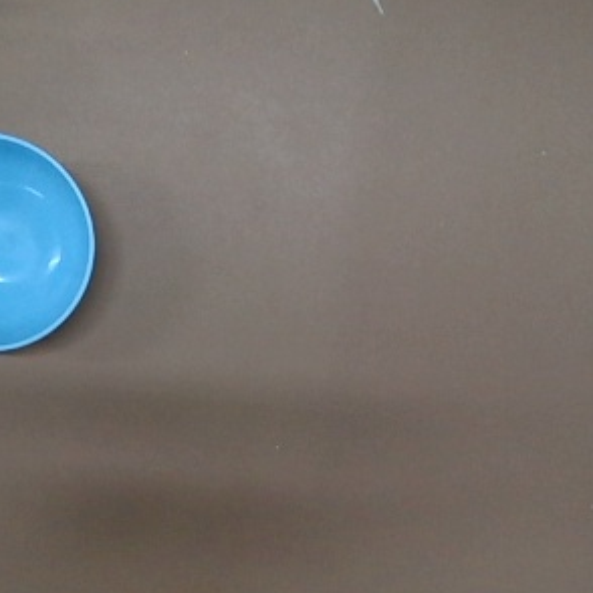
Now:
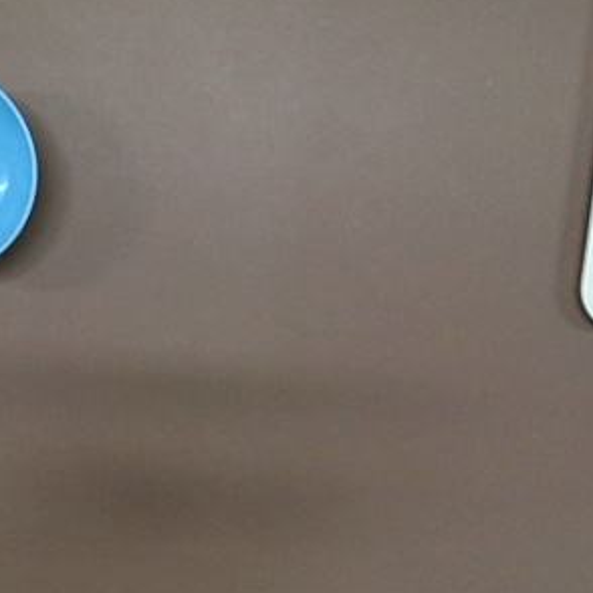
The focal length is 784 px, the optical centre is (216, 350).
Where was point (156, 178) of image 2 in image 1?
[209, 248]
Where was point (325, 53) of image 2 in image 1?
[380, 124]
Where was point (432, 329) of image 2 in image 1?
[488, 399]
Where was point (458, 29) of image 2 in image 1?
[513, 100]
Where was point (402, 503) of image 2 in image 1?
[457, 575]
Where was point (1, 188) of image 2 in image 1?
[54, 260]
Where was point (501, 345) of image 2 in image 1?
[557, 415]
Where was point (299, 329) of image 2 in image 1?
[353, 400]
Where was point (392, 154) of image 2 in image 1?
[447, 224]
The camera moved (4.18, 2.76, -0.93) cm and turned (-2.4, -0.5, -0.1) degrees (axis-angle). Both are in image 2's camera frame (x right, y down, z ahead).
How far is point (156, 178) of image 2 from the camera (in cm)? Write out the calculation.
Match in image 1: (209, 248)
Lens distortion: small
Corrected for the turn = (209, 248) rotated by (2.4, 0.5, 0.1) degrees = (216, 214)
Parallax in x = 216 − 156 = 60 px
Pixels from centre = 216 − 216 = 0 px
Depth = (focal length × move right − pixels from centre × move ahead) ÷ parallax = (784 × 4.18 − 0 × (-0.93)) ÷ 60 = (3277.12 − 0) ÷ 60 = 3277.12 ÷ 60 = 54.6 cm
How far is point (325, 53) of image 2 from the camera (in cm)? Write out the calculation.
Match in image 1: (380, 124)
Lens distortion: small
Corrected for the turn = (380, 124) rotated by (2.4, 0.5, 0.1) degrees = (390, 88)
Parallax in x = 390 − 325 = 65 px
Pixels from centre = 390 − 216 = 174 px
Depth = (focal length × move right − pixels from centre × move ahead) ÷ parallax = (784 × 4.18 − 174 × (-0.93)) ÷ 65 = (3277.12 − (-161.82)) ÷ 65 = 3438.94 ÷ 65 = 52.9 cm
